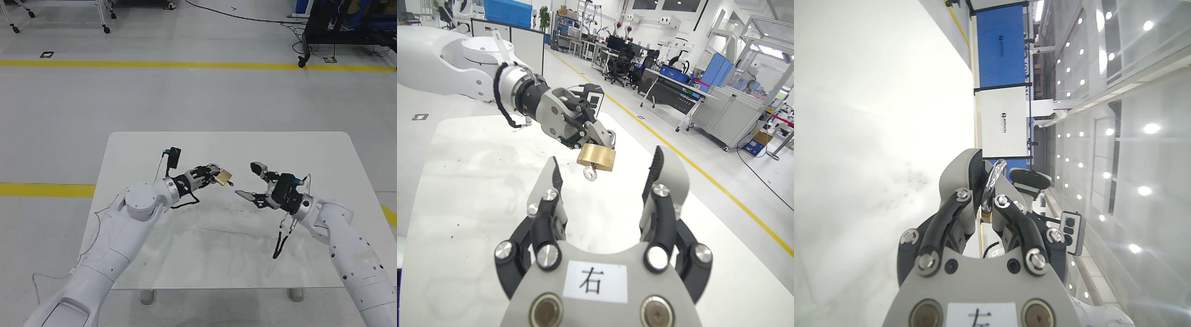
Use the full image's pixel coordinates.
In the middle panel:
The distance between the lens and point column 705, row 56 is 17 feet.
In terms of distance to the camera, between the rounded brass padlock seen at column 597, row 158 and point column 750, row 169 the larger belongs to point column 750, row 169.
The z-distance from the camera to point column 675, row 31 is 17 feet.
Straight-line distance, the rounded brass padlock seen at column 597, row 158 to point column 705, row 56: 25 feet.
Depth comparison of point column 735, row 122 and point column 525, row 98: the farther is point column 735, row 122.
Going straight from point column 675, row 31 to point column 531, row 85 covers 24 feet.
The distance between the lens and point column 620, row 196 is 1 foot.
